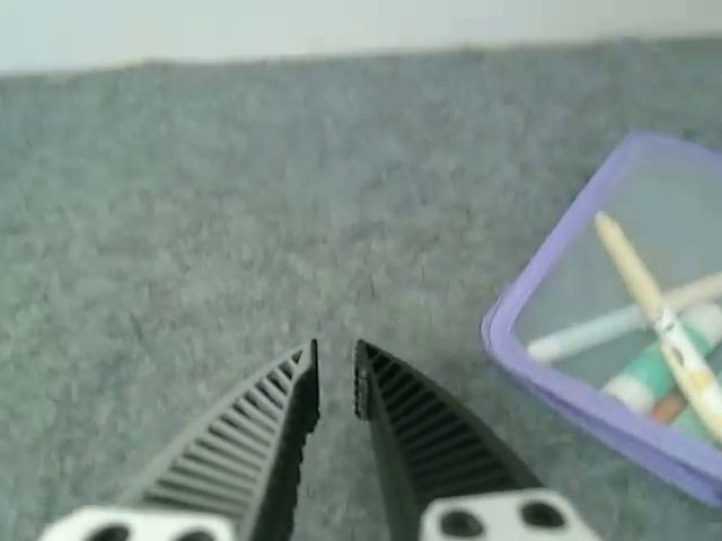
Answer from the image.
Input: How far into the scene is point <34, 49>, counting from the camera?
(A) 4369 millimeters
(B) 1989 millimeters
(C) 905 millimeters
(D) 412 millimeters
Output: D
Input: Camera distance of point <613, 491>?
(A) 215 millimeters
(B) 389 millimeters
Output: A
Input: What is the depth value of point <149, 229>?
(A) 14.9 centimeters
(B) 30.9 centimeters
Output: B
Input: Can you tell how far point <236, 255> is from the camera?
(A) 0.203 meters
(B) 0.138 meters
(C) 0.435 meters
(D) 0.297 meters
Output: D
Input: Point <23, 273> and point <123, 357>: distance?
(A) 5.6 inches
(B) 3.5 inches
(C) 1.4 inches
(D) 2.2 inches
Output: B
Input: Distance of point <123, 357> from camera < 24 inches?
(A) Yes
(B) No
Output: A
